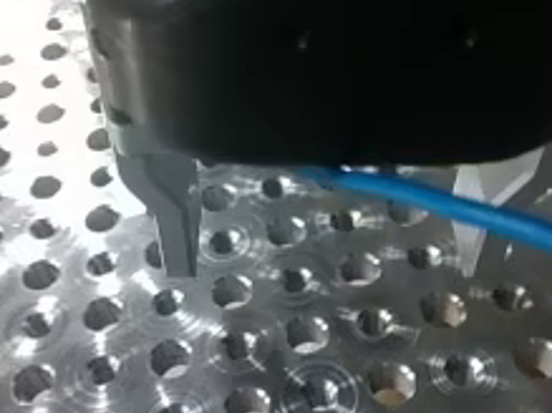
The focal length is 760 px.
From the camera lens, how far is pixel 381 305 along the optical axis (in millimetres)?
160

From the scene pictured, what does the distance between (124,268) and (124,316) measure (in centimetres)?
1.3

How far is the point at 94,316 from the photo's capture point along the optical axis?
0.168 metres

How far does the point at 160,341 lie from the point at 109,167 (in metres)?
0.056

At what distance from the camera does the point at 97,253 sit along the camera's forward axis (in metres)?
0.179

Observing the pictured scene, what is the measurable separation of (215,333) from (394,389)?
0.127 ft

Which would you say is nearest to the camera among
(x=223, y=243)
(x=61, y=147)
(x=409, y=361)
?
(x=409, y=361)

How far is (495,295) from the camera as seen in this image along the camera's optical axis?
0.528 feet

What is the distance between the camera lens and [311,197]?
183 millimetres

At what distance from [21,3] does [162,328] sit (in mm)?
141

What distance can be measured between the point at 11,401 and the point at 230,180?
0.072 meters

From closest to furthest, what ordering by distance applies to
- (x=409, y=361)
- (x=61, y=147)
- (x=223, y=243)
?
1. (x=409, y=361)
2. (x=223, y=243)
3. (x=61, y=147)

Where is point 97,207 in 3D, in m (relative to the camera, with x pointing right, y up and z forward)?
(-0.044, 0.000, 0.189)

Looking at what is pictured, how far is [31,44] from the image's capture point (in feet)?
0.776

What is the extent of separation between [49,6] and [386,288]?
0.153 metres

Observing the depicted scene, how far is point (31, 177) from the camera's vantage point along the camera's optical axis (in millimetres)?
198

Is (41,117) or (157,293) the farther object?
(41,117)

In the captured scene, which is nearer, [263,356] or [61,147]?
[263,356]

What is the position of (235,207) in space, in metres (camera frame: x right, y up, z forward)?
(-0.010, 0.000, 0.183)

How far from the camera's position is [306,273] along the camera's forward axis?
6.61 inches

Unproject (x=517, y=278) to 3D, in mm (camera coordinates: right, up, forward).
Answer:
(51, -15, 161)

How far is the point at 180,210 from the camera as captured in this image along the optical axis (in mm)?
146
